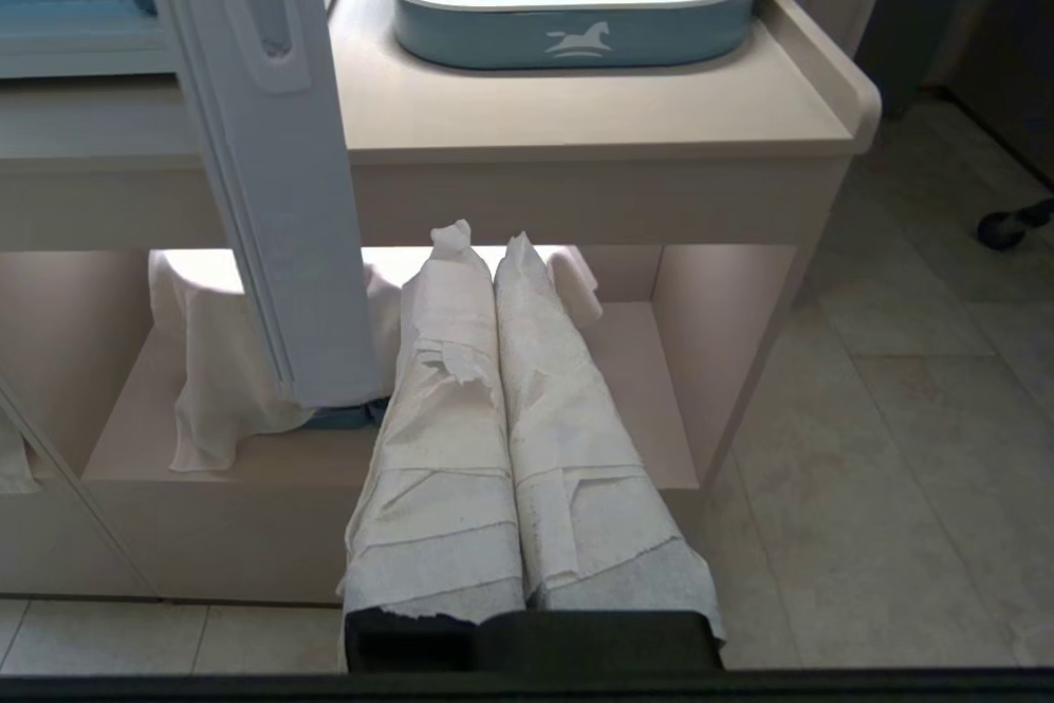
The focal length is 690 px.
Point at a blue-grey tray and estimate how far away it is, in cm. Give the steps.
Location: (575, 38)
Endpoints: (395, 5), (751, 5)
Apparent size = 751 − 395 = 356 px
Actual size ≈ 31.7 cm
Distance from the camera = focal length × actual size / apparent size = 690 × 31.7 / 356 = 61.4 cm
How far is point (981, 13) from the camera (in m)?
2.16
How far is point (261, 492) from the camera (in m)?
0.93
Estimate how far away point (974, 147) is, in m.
2.04
